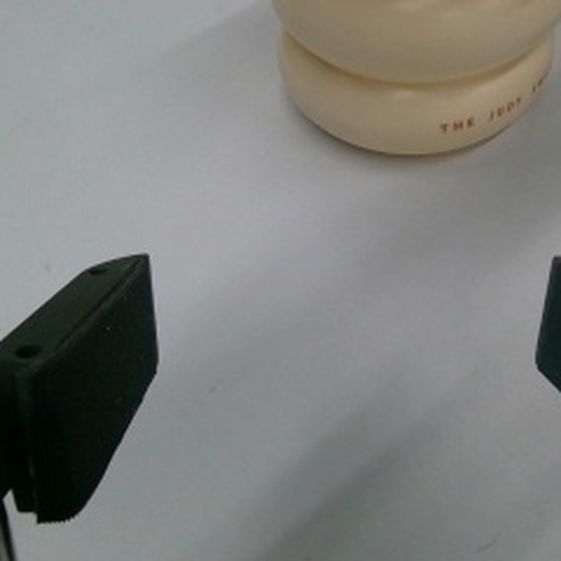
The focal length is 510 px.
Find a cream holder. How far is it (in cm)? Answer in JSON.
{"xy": [412, 75], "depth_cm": 15.3}
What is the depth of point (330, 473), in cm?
13.9
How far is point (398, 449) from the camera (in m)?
0.14
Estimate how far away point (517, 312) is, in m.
0.16
